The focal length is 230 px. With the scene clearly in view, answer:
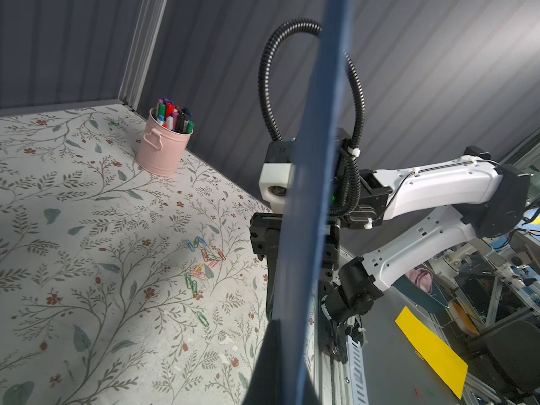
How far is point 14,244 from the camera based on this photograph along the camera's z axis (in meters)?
0.308

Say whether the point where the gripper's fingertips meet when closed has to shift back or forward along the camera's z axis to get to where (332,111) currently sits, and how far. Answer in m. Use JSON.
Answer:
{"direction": "back", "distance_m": 0.042}

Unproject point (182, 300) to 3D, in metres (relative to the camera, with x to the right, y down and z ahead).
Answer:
(-0.141, 0.149, 0.375)

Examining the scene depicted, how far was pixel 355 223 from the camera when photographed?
0.321 metres

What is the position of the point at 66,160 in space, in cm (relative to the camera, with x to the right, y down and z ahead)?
(-37.8, -7.4, 43.9)

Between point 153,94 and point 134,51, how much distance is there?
0.108 m

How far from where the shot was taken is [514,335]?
6.232 ft

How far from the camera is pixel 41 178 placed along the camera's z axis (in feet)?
1.273

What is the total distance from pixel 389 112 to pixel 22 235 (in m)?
0.775

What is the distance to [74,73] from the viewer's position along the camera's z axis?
548mm

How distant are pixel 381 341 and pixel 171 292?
0.532 metres

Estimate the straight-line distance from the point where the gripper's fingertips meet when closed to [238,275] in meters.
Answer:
0.394

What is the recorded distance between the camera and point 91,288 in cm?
31.9

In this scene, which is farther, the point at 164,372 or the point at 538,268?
the point at 538,268

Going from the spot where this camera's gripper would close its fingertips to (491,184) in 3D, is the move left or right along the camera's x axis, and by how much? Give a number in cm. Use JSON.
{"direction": "right", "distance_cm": 33.7}

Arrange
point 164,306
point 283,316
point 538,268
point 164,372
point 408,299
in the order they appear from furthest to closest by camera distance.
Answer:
point 408,299, point 538,268, point 164,306, point 164,372, point 283,316

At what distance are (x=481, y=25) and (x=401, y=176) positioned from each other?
472 mm

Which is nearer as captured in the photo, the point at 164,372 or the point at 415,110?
the point at 164,372

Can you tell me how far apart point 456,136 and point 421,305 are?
0.578m

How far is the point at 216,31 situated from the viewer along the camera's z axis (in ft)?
2.007

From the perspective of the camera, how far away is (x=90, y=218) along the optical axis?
1.266ft

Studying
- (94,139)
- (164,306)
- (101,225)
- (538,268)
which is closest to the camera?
(164,306)

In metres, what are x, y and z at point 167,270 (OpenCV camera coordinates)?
(-0.174, 0.109, 0.396)

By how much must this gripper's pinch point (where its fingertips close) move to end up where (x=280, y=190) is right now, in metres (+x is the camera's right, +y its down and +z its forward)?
(0.007, -0.061, 0.115)

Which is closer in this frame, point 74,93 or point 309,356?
point 309,356

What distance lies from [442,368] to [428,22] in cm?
84.4

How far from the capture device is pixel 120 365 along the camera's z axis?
0.280 m
